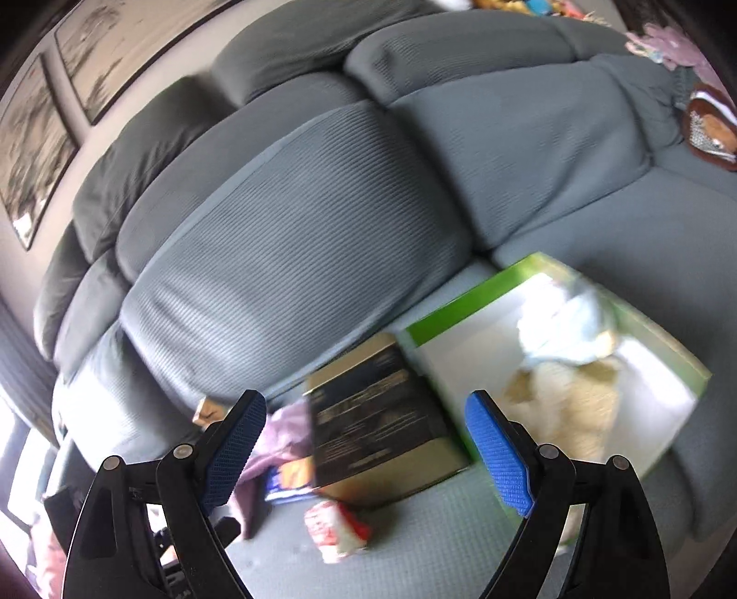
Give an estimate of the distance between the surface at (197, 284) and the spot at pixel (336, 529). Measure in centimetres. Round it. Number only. 40
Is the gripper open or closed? The gripper is open.
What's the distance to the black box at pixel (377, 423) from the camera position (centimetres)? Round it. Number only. 22
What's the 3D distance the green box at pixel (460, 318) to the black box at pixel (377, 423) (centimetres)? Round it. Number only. 16
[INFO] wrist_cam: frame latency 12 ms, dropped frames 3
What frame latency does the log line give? 12 ms
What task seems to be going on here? Sorting items into a box
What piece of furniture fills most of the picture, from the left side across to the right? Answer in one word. Sofa
